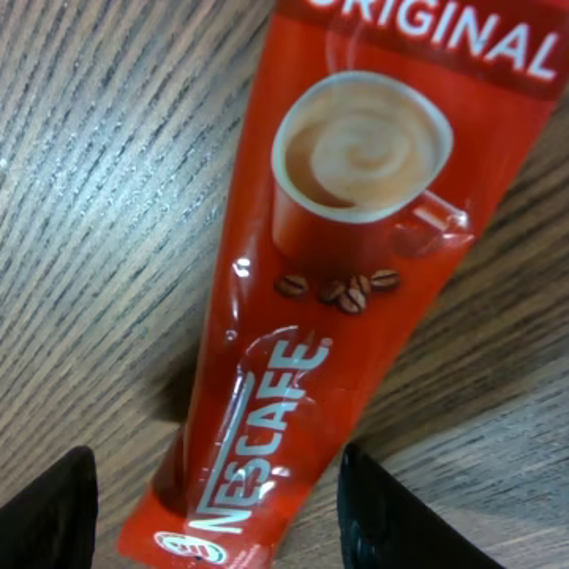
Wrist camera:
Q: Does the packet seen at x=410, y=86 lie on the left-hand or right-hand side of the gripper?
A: right
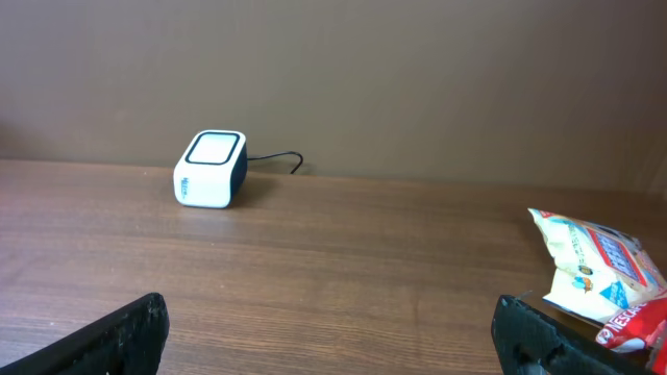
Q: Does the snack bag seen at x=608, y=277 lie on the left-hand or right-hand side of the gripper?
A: right
